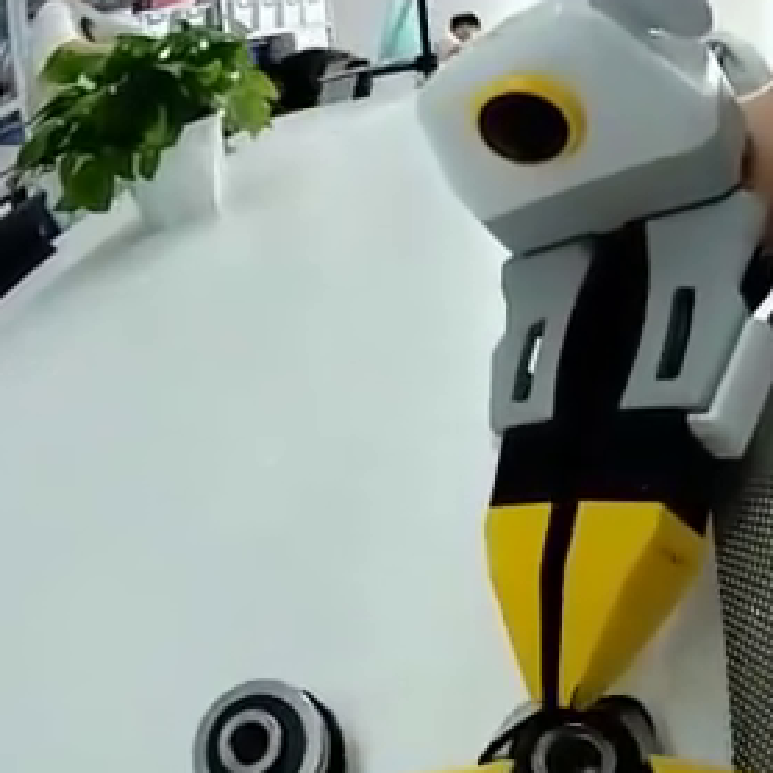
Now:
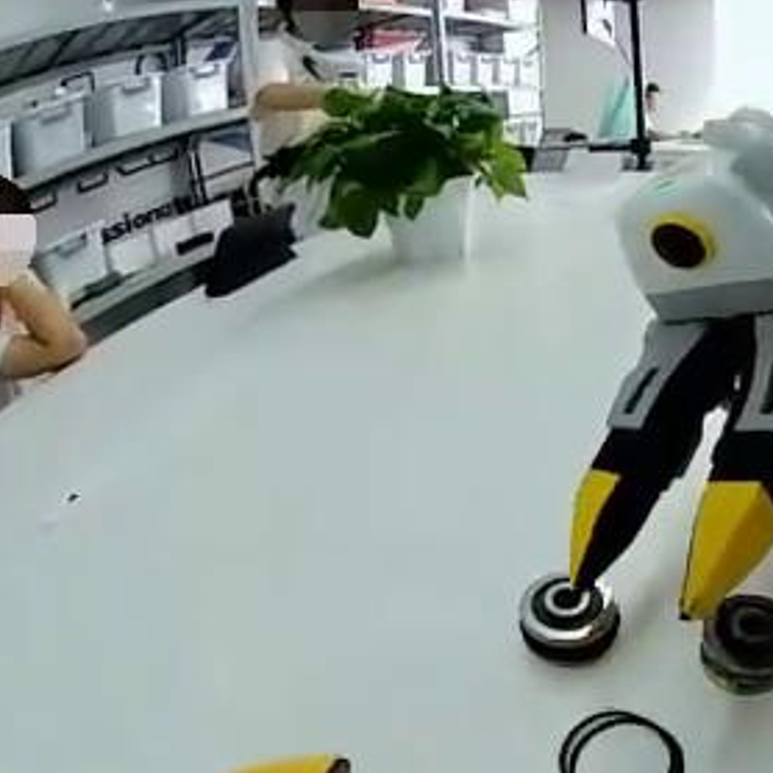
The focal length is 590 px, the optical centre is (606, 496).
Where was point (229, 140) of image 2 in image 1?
[6, 138]
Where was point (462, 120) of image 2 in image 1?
[200, 53]
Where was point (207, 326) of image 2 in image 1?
out of view
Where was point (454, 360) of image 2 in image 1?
[169, 342]
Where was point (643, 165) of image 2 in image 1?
[429, 82]
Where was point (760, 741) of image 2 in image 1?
out of view
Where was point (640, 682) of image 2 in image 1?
out of view
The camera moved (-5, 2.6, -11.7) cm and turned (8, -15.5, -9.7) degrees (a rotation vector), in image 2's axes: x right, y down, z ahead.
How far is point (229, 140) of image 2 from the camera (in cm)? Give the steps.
Same point in image 1: (6, 138)
Lens distortion: too large to triangulate
Estimated depth: about 204.2 cm
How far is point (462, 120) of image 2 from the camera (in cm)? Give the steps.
Same point in image 1: (200, 53)
Lens distortion: too large to triangulate
Estimated depth: about 71.8 cm
